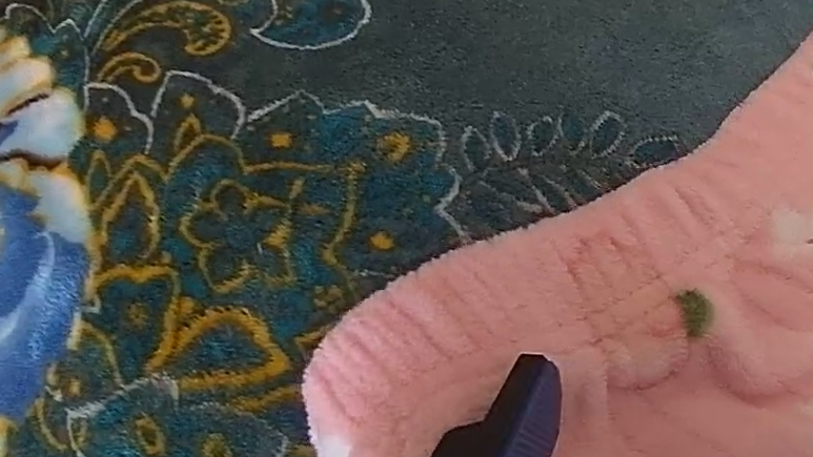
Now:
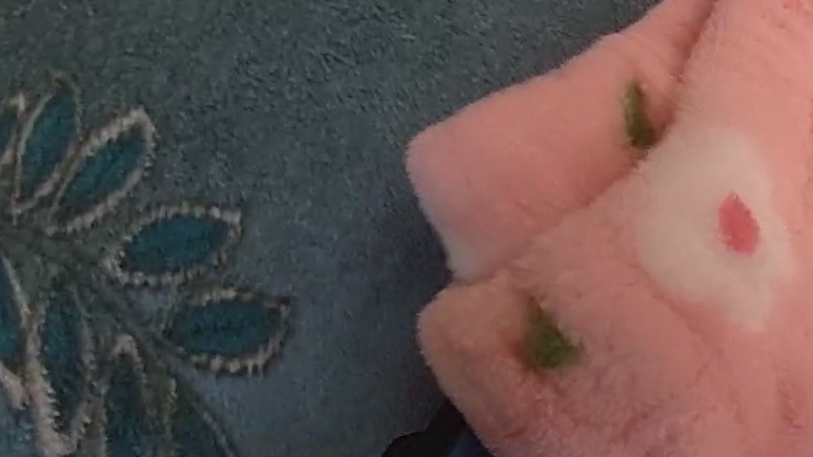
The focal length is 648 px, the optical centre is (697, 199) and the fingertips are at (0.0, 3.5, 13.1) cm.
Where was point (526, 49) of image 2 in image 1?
[752, 57]
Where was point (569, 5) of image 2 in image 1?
[759, 35]
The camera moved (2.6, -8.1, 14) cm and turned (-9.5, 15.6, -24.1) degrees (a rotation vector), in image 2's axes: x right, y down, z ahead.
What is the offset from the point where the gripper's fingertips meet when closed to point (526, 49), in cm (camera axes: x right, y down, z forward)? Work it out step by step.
Same point in image 1: (752, 57)
Lens distortion: too large to triangulate
Estimated depth ≈ 15.5 cm
Right of the camera ≈ -4.3 cm
Down from the camera ≈ -3.7 cm
From the fingertips = (right, down, depth) - fingertips = (-4.3, -3.7, 15.5) - (0.0, 3.5, 13.1) = (-4.3, -7.2, 2.4) cm
Would the fingertips close on that exact spot? no
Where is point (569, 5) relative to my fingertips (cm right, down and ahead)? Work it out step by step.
Same point in image 1: (759, 35)
Lens distortion: too large to triangulate
Estimated depth ≈ 17.2 cm
Right of the camera ≈ -3.5 cm
Down from the camera ≈ -5.4 cm
From the fingertips = (right, down, depth) - fingertips = (-3.5, -5.4, 17.2) - (0.0, 3.5, 13.1) = (-3.5, -8.9, 4.1) cm
Would the fingertips close on that exact spot? no
